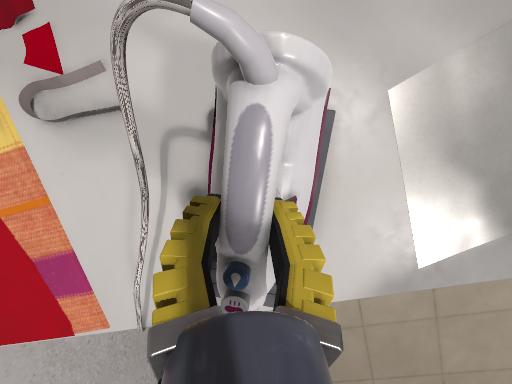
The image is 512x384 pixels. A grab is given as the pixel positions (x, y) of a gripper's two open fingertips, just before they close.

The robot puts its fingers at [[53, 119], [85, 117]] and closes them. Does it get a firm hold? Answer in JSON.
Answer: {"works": false, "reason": "slips"}

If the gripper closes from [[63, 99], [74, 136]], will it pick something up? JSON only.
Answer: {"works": true}

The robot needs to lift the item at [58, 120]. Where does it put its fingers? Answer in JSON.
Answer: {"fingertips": [[63, 109], [71, 128]]}

